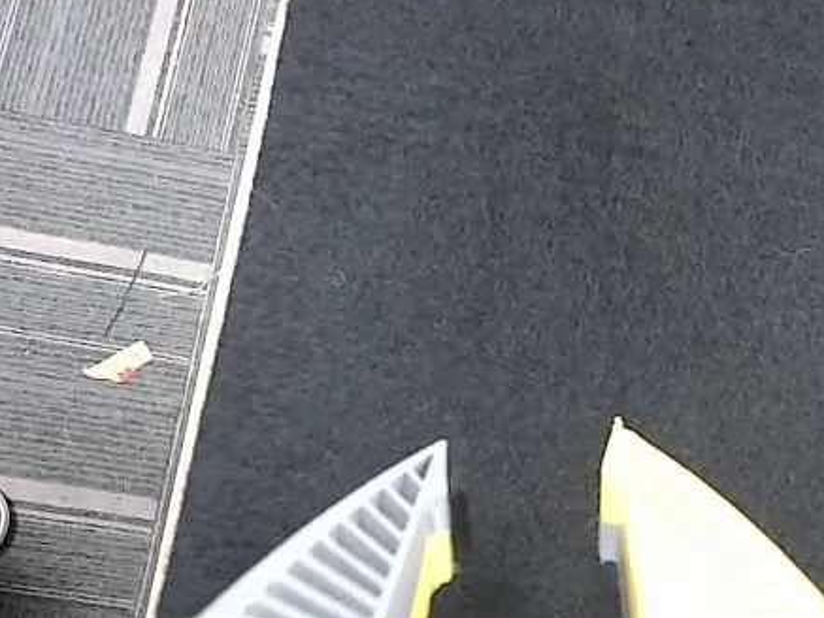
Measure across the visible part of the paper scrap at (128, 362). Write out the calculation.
True span ≈ 6.1 cm
Edges: (95, 380), (150, 351)
Span in pixels = √((150 - 95)² + (380 - 351)²) = 62 px
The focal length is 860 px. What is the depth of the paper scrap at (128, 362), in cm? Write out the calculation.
Distance = focal length × true span / span in pixels = 860 × 6.1 / 62 = 84.6 cm
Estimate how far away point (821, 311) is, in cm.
18.1
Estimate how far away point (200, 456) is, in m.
0.164
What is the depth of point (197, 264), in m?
0.911
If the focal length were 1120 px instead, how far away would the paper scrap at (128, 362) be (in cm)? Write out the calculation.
Distance = focal length × true span / span in pixels = 1120 × 6.1 / 62 = 110.2 cm
